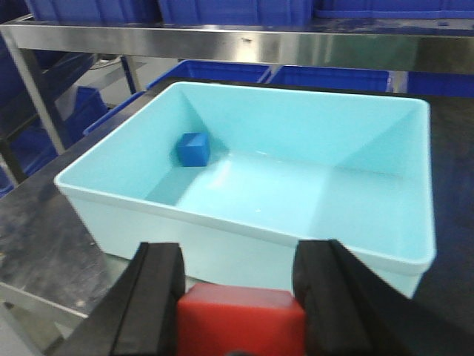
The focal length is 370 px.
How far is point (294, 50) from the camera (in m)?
0.66
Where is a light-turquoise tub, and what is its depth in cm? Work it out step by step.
Position in the image: (223, 242)
Edges: (60, 173), (433, 200)
Apparent span = √((433 − 60)² + (200 − 173)²) = 374 px
True span ≈ 32.6 cm
Depth = focal length × true span ÷ apparent span = 370 × 32.6 ÷ 374 = 32.3 cm
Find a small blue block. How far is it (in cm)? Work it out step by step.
Position in the image: (194, 148)
Edges: (175, 149), (209, 149)
Apparent span = 209 − 175 = 34 px
True span ≈ 4.7 cm
Depth = focal length × true span ÷ apparent span = 370 × 4.7 ÷ 34 = 51.1 cm
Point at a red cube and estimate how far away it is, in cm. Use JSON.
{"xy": [241, 318], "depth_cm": 9.5}
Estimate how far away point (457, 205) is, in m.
0.41
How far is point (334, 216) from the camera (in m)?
0.41
